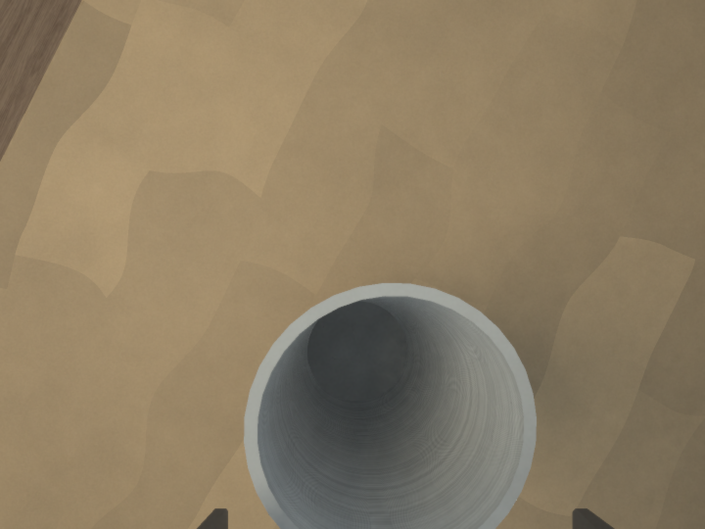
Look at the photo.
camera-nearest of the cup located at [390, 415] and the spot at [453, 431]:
the spot at [453, 431]
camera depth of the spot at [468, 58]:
234 millimeters
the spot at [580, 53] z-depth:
237 millimeters
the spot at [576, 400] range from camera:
240 millimeters
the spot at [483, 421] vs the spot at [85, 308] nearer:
the spot at [483, 421]
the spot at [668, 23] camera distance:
239 millimeters
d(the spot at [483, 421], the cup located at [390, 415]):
62 millimeters
